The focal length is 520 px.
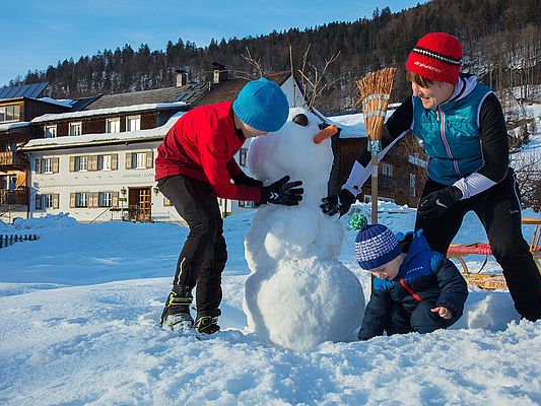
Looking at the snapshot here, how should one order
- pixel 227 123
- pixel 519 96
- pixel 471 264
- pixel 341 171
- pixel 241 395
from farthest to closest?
pixel 519 96
pixel 341 171
pixel 471 264
pixel 227 123
pixel 241 395

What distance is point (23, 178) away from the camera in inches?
1144

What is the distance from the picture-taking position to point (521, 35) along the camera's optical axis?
71.2 meters

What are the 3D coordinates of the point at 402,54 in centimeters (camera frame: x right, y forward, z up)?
(1808, 7092, 2038)

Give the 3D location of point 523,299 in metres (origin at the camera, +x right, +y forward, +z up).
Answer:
(1.28, 2.62, -0.49)

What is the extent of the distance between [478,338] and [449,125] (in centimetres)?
115

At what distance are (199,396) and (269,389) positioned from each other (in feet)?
0.71

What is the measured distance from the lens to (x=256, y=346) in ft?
7.04

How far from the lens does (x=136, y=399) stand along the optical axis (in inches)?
62.0

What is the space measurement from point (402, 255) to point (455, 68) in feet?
3.21

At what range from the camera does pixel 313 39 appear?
2999 inches

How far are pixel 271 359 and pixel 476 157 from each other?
161cm

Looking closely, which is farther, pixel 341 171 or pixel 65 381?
pixel 341 171

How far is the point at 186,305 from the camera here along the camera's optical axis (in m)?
2.67

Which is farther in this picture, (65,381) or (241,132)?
(241,132)

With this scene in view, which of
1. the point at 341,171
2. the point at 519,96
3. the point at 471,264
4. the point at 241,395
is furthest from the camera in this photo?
the point at 519,96

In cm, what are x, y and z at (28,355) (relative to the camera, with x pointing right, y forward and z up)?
(-97, 207, -61)

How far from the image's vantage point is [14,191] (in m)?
27.3

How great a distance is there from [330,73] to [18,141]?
157 ft

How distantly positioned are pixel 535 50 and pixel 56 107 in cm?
6340

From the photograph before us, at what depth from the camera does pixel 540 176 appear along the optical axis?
21801 millimetres

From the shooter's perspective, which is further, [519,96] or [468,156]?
[519,96]

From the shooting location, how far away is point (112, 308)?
3.16 meters
